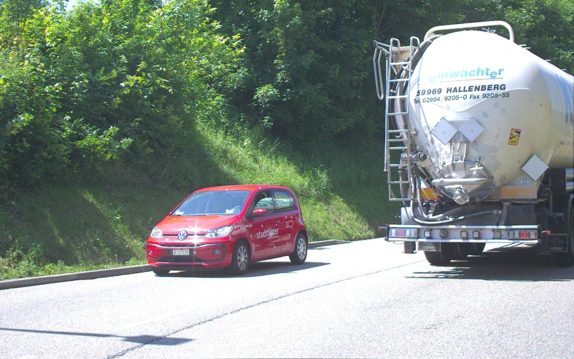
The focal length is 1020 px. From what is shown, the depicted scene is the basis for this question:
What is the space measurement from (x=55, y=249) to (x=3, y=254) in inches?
47.2

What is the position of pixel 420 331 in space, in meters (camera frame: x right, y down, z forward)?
(1.40, 1.60, 10.59)

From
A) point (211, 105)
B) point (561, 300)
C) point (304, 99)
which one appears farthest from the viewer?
point (304, 99)

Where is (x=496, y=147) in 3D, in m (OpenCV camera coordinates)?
(3.06, -0.41, 14.84)

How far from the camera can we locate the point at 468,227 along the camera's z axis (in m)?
15.1

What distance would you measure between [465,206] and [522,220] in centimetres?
84

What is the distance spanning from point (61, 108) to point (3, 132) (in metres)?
1.99

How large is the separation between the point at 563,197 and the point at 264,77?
16.5 metres

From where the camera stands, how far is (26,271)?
1662 cm

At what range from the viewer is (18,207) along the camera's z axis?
727 inches

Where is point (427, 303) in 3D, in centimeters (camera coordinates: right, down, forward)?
(180, 159, 1286)

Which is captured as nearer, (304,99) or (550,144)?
(550,144)

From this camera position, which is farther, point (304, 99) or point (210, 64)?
point (304, 99)

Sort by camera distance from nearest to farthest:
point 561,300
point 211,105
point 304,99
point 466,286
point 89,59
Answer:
point 561,300, point 466,286, point 89,59, point 211,105, point 304,99

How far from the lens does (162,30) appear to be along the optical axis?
27.0 meters

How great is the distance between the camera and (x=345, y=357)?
9267 mm

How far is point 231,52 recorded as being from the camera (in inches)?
1049

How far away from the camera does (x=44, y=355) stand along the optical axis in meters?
9.44

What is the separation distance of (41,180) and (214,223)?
3.93m

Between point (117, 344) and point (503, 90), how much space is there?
7303 mm

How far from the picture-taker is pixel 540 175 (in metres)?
15.1

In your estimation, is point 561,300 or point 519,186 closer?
point 561,300

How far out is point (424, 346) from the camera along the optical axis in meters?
9.67
